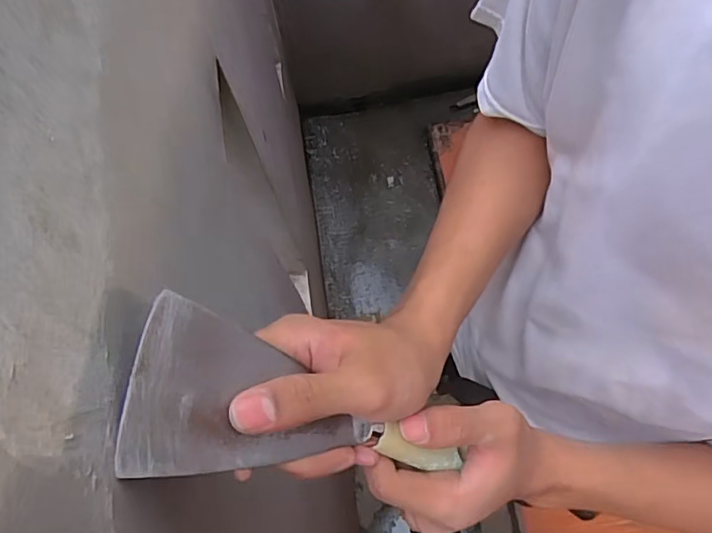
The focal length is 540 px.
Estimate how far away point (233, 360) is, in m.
0.24
